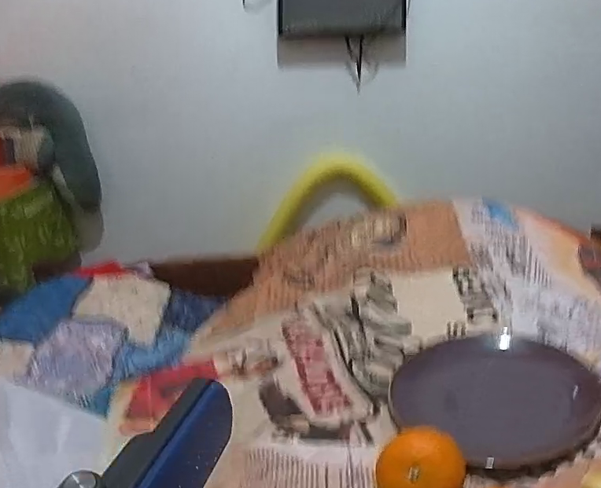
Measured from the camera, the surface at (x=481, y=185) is 5.3 feet away.
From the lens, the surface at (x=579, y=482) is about 0.9 feet away.
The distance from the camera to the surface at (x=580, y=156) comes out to 5.0 feet.
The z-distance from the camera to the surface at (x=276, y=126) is 5.2 feet.
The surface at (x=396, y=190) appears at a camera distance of 5.4 feet.
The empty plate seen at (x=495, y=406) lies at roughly 1.3 feet from the camera.
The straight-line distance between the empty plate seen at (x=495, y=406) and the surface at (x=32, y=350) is 2.7 feet.
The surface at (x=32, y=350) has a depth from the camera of 2.7 feet.
